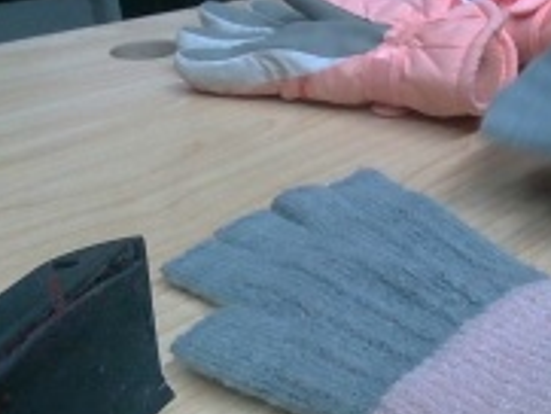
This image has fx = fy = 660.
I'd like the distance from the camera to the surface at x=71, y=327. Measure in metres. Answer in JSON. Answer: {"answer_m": 0.082}
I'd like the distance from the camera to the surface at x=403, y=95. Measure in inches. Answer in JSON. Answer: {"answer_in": 13.3}
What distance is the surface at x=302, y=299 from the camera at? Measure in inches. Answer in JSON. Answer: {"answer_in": 8.0}
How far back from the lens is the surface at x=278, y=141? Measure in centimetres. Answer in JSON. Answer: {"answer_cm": 33.7}
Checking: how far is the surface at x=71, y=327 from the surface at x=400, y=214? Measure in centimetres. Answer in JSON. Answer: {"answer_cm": 17.2}
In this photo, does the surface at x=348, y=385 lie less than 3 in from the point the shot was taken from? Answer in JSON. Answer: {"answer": false}
